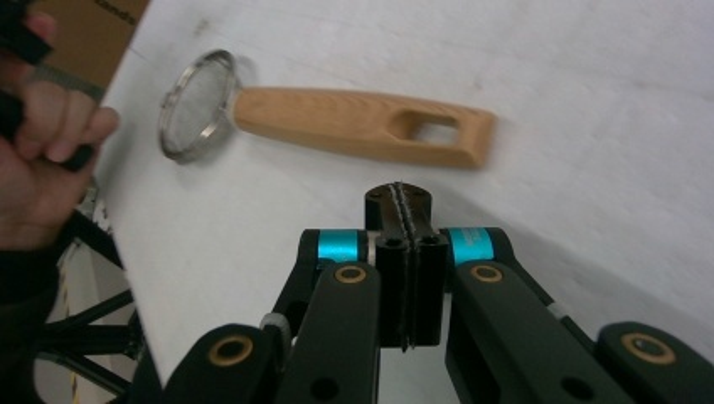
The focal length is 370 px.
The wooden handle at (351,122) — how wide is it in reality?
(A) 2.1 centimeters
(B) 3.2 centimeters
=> A
